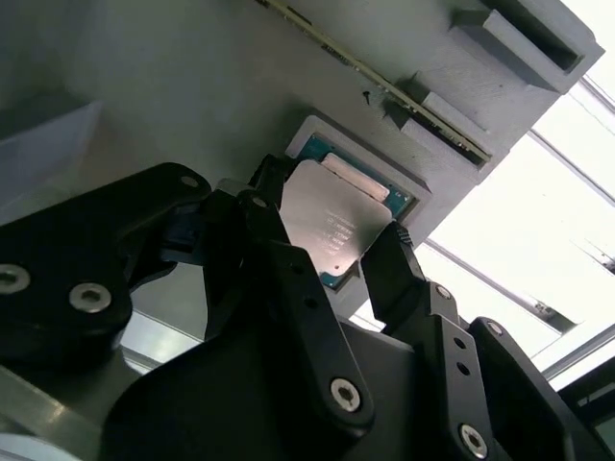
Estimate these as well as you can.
* **camera range to the point at (334, 44):** 11.4cm.
* **the point at (110, 66) depth value:** 13.7cm.
* **less depth (the point at (300, 241) vs the point at (201, 331)):** The point at (300, 241).
* **depth reading for the point at (521, 124):** 14.3cm.
* **camera-to-point at (116, 57) distance:** 13.5cm.
* **the point at (451, 328) observed depth:** 9.8cm.
